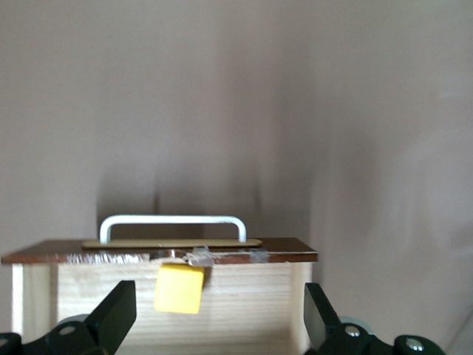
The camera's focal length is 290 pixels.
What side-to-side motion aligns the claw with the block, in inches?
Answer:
Maybe 2.2 inches left.
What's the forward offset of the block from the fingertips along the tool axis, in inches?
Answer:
5.9 inches or so.
